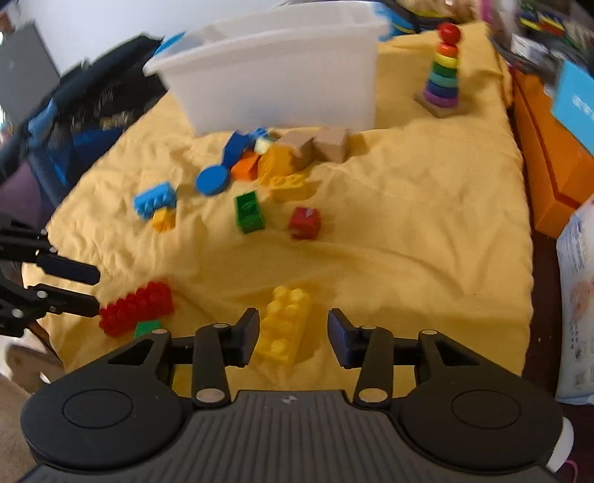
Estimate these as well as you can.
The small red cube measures 26mm across.
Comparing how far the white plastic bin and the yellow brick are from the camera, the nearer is the yellow brick.
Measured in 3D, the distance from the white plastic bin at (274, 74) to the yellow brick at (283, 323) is 227mm.
